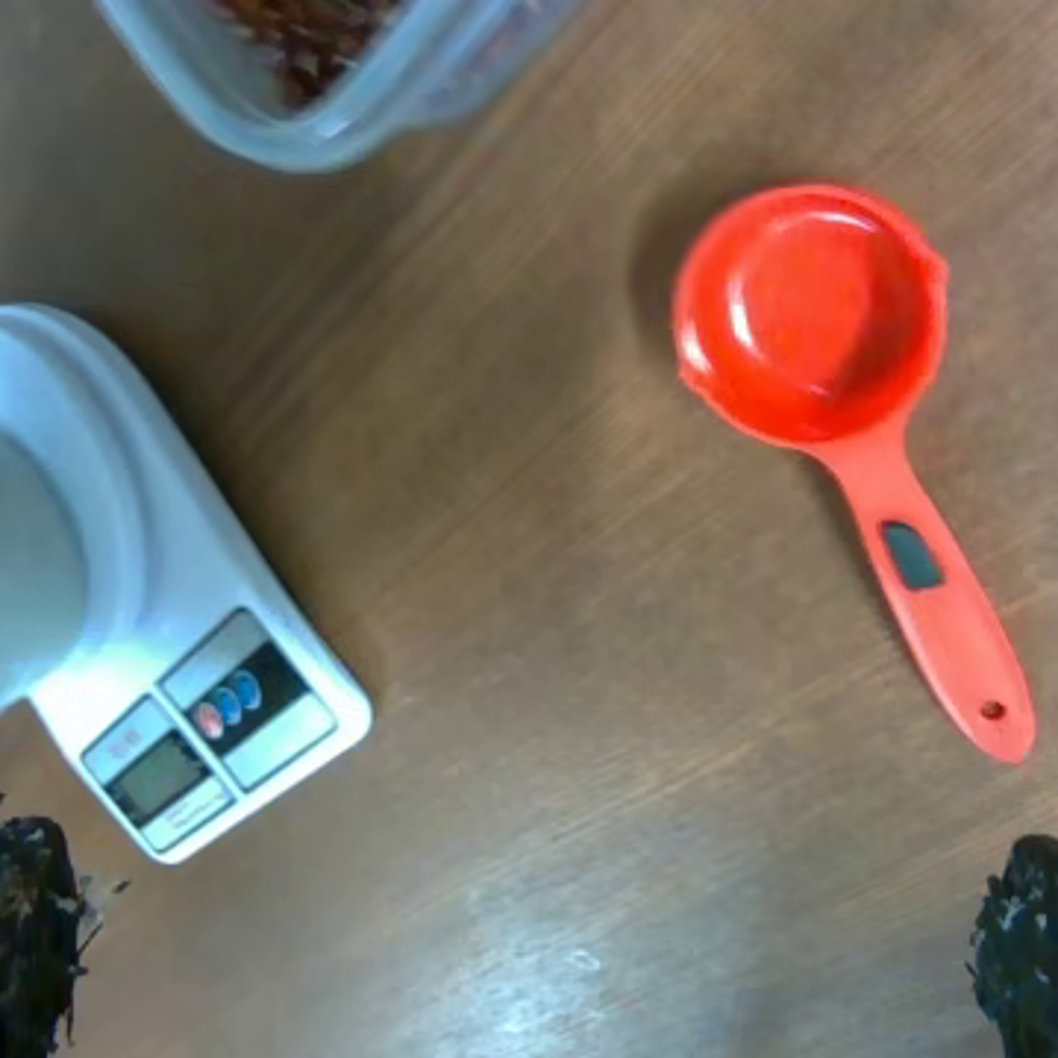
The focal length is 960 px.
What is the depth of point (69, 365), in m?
0.34
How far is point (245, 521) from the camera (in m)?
0.36
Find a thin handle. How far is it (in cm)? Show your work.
Position in the image: (953, 636)
Endpoints: (857, 440), (1017, 760)
Apparent size = √((1017 - 857)² + (760 - 440)²) = 358 px
Real size ≈ 9.3 cm
Distance from the camera = focal length × real size / apparent size = 960 × 9.3 / 358 = 24.9 cm
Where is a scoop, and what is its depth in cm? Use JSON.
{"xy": [809, 289], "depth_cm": 23.7}
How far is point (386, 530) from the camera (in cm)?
32.6
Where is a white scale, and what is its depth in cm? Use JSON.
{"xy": [204, 703], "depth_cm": 36.3}
